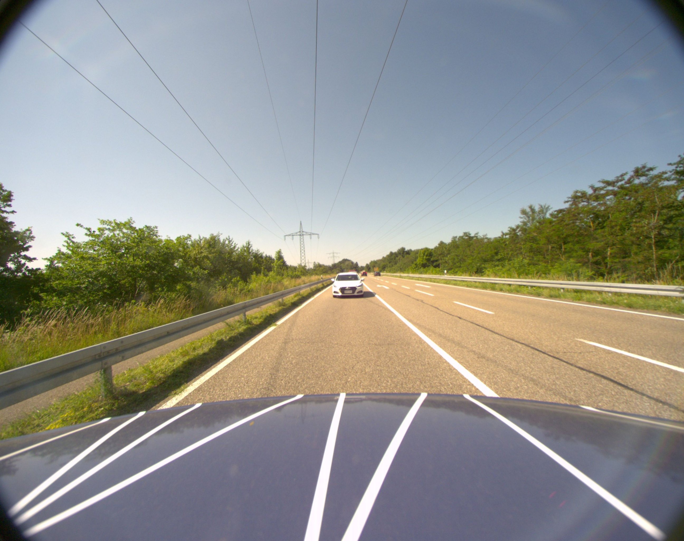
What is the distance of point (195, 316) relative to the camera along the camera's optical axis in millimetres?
9792

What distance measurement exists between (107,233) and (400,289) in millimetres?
17560

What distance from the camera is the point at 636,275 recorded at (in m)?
16.3

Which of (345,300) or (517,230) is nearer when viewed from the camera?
(345,300)

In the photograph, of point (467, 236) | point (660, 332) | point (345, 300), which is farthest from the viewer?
point (467, 236)

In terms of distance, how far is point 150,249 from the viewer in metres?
9.82

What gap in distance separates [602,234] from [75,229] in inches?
1173

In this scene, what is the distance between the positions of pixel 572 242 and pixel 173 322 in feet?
104

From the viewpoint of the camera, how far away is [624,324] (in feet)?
20.7

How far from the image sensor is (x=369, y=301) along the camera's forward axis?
13.1 m

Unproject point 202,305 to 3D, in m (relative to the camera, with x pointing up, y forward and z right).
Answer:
(-1.33, 9.94, -5.85)

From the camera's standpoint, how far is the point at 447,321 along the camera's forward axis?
7457 mm

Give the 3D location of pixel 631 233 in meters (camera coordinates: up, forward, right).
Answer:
(2.41, 14.42, 17.32)

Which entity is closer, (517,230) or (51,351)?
(51,351)

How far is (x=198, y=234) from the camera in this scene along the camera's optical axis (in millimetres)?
32548

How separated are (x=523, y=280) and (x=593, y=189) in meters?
12.1

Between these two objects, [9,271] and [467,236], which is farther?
[467,236]

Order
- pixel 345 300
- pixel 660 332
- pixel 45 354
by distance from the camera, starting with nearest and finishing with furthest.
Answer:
1. pixel 45 354
2. pixel 660 332
3. pixel 345 300

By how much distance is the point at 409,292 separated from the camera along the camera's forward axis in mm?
17095

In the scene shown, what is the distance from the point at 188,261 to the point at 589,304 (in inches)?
888

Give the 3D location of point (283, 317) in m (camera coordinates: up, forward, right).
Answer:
(-1.66, 9.08, -2.26)

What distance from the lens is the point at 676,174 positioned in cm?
1481

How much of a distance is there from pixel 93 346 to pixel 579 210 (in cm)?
3044
